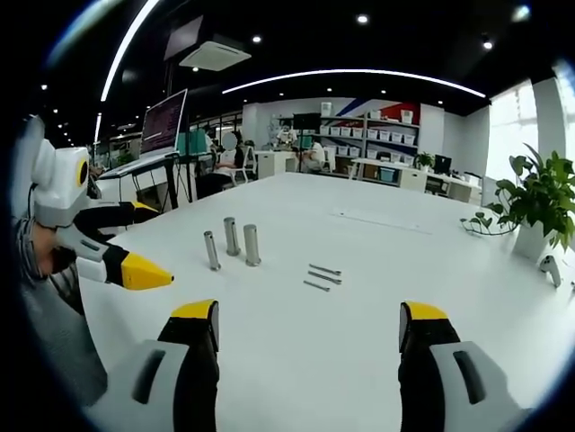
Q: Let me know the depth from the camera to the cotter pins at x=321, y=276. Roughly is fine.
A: Approximately 0.27m
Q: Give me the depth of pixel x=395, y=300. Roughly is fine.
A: Approximately 0.22m
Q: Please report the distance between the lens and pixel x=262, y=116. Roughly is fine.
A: Approximately 5.76m
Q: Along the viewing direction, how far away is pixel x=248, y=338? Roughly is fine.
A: Approximately 0.17m
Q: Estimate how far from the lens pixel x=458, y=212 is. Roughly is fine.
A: Approximately 0.62m
